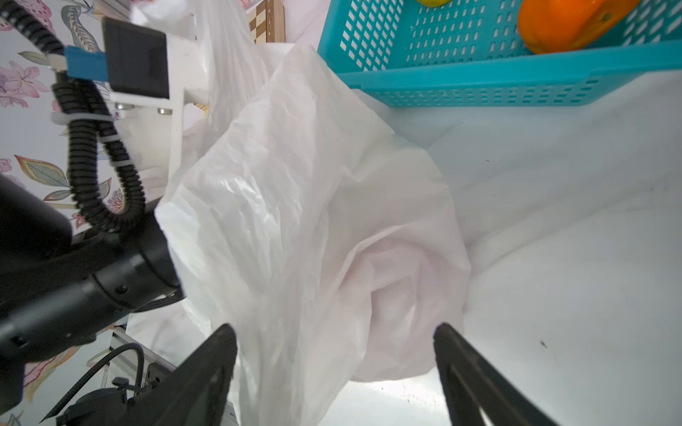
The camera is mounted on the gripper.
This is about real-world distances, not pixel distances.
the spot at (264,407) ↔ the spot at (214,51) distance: 16.2 centimetres
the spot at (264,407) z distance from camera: 9.3 centimetres
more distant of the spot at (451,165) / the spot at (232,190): the spot at (451,165)
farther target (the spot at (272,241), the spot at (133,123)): the spot at (133,123)
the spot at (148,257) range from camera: 14.2 centimetres
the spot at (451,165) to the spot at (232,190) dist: 22.8 centimetres
